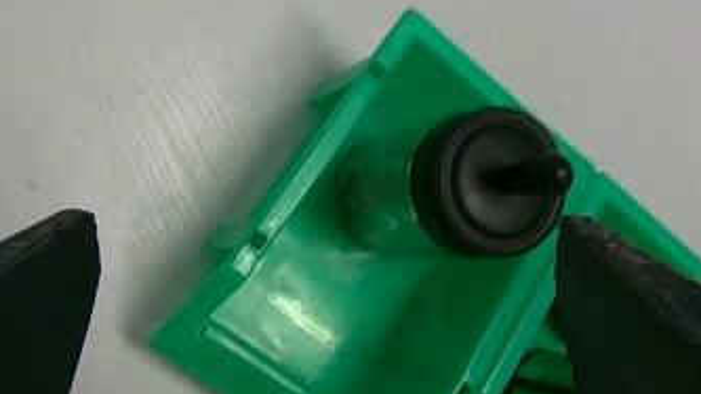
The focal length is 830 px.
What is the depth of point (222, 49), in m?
0.412
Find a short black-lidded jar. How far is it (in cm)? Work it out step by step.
Pixel: (474, 182)
Endpoints: (456, 116), (456, 251)
Apparent size = 251 - 116 = 135 px
Real size: about 5.3 cm
Depth = focal length * real size / apparent size = 830 * 5.3 / 135 = 32.6 cm
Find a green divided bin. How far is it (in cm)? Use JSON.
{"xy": [379, 361], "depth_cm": 41.7}
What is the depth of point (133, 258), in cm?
38.3
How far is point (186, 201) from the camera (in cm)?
39.5
